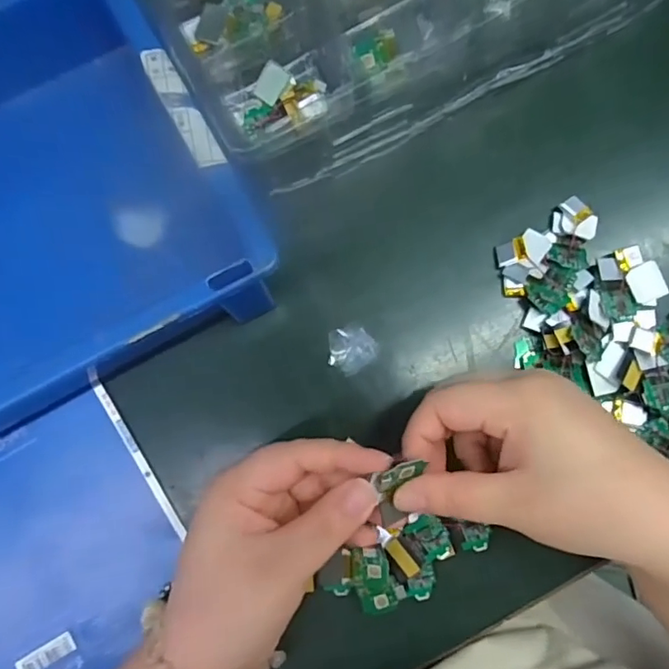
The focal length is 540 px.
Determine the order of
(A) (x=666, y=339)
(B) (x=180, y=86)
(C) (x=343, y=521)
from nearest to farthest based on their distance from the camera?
(C) (x=343, y=521), (B) (x=180, y=86), (A) (x=666, y=339)

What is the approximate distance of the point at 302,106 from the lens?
0.967ft

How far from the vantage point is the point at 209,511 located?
24.7 centimetres

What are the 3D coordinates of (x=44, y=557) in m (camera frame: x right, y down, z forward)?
(-0.165, 0.127, 0.310)

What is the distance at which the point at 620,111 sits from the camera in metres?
0.352

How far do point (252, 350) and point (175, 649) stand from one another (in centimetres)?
16.3

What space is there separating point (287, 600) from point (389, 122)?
9.96 inches

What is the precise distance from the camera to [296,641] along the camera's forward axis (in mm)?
302

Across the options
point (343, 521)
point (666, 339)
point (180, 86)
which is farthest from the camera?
point (666, 339)

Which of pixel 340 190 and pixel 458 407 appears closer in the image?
pixel 458 407

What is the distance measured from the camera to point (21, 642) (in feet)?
0.994

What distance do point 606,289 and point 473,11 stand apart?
0.172 m

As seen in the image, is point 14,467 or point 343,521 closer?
point 343,521

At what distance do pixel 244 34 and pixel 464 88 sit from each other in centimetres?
12.7

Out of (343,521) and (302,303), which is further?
(302,303)

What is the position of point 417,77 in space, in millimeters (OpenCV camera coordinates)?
(46, -140, 299)

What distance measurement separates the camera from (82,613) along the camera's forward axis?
0.992ft

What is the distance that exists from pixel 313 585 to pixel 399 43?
0.993ft

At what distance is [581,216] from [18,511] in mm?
372

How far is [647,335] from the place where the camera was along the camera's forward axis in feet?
1.007

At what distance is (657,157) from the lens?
0.348m

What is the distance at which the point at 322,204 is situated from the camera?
0.320 m

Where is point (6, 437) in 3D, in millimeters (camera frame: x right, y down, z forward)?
(-188, 60, 315)
